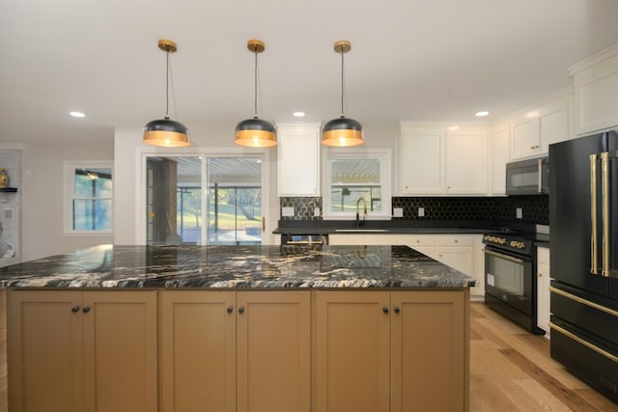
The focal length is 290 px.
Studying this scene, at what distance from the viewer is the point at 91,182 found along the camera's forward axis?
17.9ft

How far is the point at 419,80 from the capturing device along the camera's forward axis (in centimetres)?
272

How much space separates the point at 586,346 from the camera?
203 cm

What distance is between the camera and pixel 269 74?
2.57 metres

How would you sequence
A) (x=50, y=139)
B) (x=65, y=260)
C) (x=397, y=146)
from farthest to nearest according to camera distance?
(x=50, y=139) → (x=397, y=146) → (x=65, y=260)

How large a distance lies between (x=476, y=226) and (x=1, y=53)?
5.47 m

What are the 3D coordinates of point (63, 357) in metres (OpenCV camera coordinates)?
(-1.27, 0.79, 1.48)

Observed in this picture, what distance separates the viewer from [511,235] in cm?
324

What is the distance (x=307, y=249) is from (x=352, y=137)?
3.05 feet

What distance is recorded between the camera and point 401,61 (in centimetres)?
236

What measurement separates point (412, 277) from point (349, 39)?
167 centimetres

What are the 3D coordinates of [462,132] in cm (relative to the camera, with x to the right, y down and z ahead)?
(214, -103, 400)

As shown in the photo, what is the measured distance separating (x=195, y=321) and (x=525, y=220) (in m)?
4.19

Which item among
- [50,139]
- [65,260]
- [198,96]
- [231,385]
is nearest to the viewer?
[231,385]

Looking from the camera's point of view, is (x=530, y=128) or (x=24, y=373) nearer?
(x=24, y=373)

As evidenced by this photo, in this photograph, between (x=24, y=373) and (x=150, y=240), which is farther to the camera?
(x=150, y=240)

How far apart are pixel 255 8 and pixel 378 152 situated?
9.41 feet

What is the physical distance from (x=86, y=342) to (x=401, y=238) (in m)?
3.21

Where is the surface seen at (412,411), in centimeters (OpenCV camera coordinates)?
(53, 105, 146)

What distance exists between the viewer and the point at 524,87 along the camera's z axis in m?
2.88

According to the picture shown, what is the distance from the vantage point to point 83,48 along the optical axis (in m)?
2.15

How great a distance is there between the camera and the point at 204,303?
148 cm

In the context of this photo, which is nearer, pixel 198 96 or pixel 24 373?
pixel 24 373
